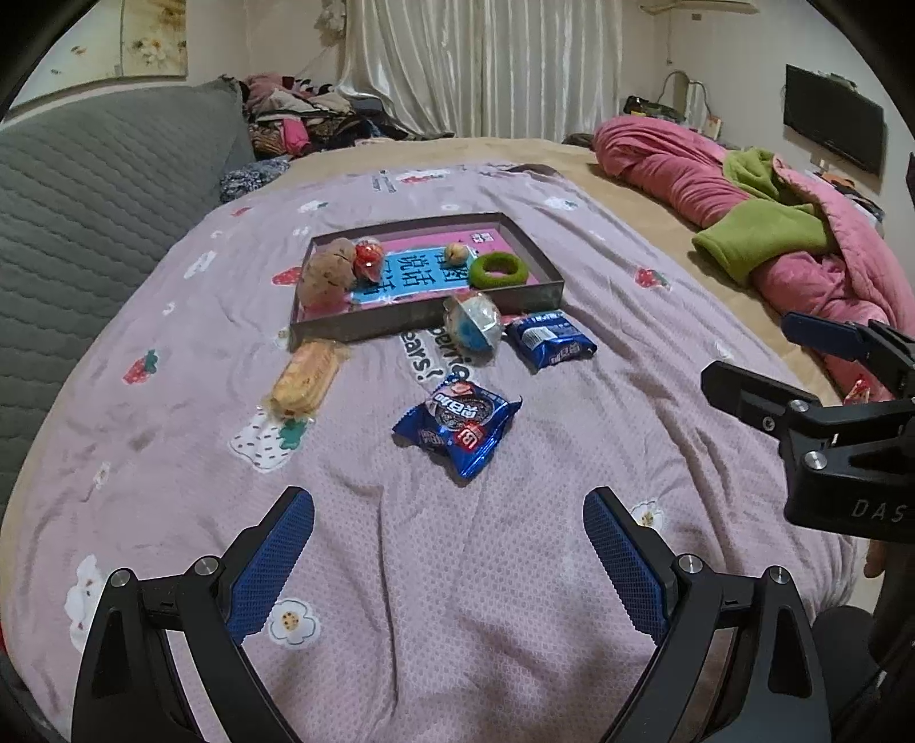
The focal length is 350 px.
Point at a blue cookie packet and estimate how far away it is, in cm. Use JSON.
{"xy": [462, 422], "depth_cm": 24.6}
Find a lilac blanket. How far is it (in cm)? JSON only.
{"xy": [436, 610], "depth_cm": 17.0}
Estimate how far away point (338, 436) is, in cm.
26.7
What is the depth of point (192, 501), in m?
0.21
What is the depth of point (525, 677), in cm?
14.0
